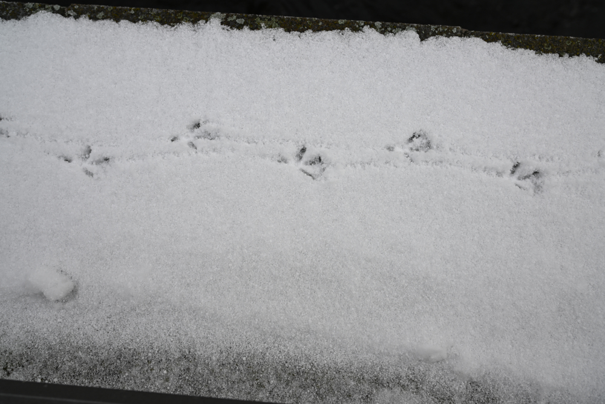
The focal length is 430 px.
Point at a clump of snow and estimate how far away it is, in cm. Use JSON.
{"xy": [51, 283], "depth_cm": 45.1}
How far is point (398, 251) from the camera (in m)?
0.46
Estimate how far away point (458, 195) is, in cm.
46.5
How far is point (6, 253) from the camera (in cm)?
46.4
